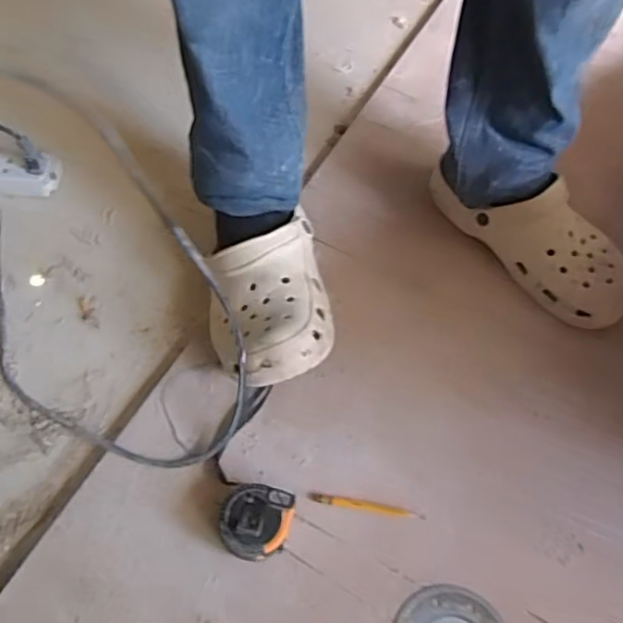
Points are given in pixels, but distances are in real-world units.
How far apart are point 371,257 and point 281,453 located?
0.269 metres

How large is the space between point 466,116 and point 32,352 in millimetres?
506

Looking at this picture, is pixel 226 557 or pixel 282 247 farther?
pixel 282 247

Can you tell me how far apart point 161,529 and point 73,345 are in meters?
0.220

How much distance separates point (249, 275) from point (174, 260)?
0.148 metres

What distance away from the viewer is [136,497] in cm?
55.4

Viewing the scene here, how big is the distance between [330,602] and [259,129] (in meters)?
0.422

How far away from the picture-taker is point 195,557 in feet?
1.731

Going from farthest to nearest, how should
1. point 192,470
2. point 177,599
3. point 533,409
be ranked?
point 533,409 > point 192,470 > point 177,599

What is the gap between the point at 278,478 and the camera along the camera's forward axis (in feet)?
1.874

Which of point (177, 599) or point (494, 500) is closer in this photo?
point (177, 599)

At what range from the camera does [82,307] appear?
670 mm

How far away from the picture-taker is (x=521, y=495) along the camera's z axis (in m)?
0.586

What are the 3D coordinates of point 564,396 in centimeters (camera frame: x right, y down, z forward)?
(26.8, 9.0, 66.1)

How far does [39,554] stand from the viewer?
521mm

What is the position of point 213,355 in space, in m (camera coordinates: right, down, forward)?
(-0.099, 0.045, 0.634)

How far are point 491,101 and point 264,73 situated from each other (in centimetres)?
23.3

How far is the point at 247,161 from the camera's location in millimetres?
580

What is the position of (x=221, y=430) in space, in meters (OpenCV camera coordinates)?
(-0.085, 0.111, 0.584)

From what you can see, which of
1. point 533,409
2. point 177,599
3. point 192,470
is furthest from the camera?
point 533,409

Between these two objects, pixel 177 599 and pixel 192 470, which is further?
pixel 192 470

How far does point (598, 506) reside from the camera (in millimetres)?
582

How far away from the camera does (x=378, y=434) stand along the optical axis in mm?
599
